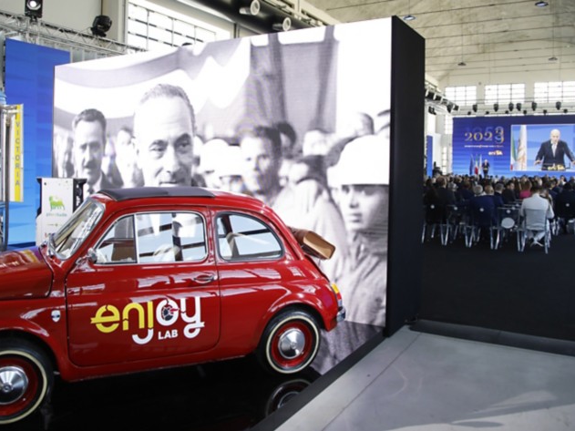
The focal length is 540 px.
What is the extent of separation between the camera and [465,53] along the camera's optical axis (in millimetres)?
30076

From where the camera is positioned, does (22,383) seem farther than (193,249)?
No

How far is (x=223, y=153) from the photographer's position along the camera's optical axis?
569 cm

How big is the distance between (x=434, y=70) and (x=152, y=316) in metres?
31.8

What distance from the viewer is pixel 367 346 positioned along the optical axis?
447cm

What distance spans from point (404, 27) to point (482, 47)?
28.0 m

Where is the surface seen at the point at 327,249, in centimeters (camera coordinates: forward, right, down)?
(422, 31, 26)

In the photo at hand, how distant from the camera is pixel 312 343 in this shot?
376cm

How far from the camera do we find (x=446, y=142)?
34773 mm

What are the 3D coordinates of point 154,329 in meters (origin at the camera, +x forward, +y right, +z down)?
(3.12, -0.77, 0.66)

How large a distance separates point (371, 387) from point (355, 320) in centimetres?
129

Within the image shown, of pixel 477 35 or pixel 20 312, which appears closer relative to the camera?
pixel 20 312

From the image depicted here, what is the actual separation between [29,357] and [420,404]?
7.86ft

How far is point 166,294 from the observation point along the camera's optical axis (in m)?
3.15

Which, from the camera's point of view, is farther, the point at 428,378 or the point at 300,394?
the point at 428,378

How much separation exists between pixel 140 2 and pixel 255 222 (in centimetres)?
1284

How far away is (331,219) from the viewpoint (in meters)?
5.16

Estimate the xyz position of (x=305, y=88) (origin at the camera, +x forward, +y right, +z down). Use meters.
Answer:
(5.23, 0.17, -1.22)

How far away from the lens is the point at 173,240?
3.32 meters

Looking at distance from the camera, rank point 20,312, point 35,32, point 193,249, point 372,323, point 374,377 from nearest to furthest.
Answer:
1. point 20,312
2. point 193,249
3. point 374,377
4. point 372,323
5. point 35,32

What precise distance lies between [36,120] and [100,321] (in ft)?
28.9

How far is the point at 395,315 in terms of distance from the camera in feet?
16.3

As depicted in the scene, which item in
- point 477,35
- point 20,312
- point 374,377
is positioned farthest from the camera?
point 477,35
